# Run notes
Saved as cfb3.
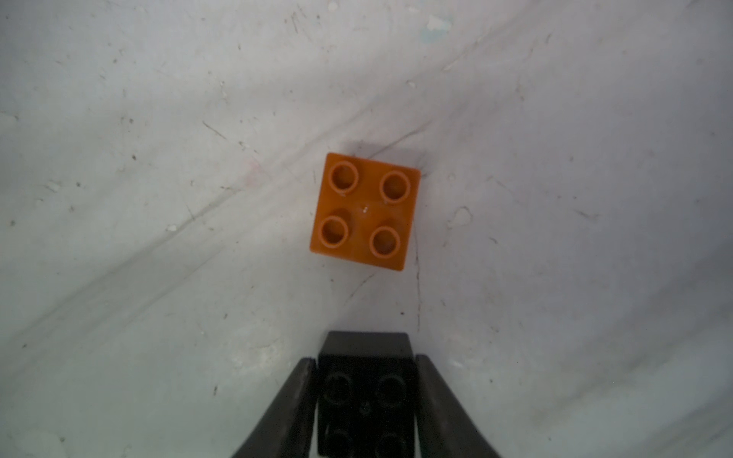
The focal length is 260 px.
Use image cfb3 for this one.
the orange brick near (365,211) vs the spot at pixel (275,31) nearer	the orange brick near (365,211)
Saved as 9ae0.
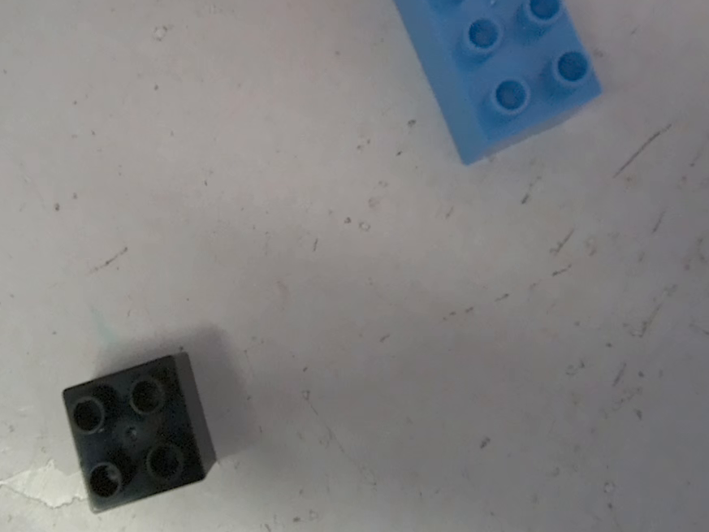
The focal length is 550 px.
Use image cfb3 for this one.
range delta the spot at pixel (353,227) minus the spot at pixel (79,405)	-27 mm
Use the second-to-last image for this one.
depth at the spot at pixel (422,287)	102 mm
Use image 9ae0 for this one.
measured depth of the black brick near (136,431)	134 mm
